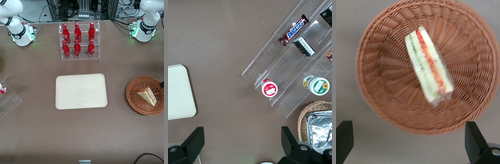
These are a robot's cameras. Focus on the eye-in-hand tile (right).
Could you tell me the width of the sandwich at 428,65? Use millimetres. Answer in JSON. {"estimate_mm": 52}
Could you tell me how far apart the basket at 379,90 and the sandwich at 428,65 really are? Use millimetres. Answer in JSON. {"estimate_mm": 148}
